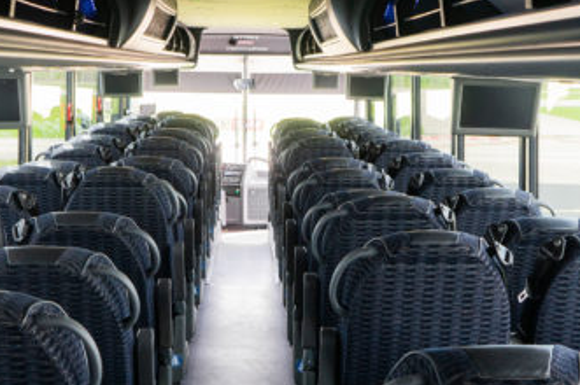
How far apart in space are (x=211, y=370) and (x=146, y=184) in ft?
6.61

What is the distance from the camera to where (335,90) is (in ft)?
76.5

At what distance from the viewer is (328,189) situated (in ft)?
25.4

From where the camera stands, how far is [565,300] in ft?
14.2

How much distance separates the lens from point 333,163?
9264mm

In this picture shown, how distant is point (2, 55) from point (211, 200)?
824cm

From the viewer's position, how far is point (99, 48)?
28.6 ft

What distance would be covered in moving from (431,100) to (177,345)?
1137 cm

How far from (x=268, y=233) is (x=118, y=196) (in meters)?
9.17

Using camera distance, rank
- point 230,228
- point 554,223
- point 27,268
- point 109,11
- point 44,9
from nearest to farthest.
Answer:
point 27,268, point 554,223, point 44,9, point 109,11, point 230,228

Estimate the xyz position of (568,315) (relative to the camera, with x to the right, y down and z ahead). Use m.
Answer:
(1.04, 0.46, 4.32)

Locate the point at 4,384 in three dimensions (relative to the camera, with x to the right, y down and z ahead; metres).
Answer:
(-0.71, 0.48, 2.82)

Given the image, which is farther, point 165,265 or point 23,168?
point 23,168

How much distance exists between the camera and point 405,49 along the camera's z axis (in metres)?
7.38

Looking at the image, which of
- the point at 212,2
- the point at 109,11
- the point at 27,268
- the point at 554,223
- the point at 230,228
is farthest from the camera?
the point at 230,228

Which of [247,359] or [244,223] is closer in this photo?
[247,359]

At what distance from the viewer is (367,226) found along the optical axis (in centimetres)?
544

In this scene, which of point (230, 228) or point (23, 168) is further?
point (230, 228)

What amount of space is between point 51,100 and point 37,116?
2.17 metres

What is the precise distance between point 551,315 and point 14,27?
2627 millimetres

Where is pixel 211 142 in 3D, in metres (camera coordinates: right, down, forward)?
(-1.07, -0.67, 15.51)

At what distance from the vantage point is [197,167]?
11.3m

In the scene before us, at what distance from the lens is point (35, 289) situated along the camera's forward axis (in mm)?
3853
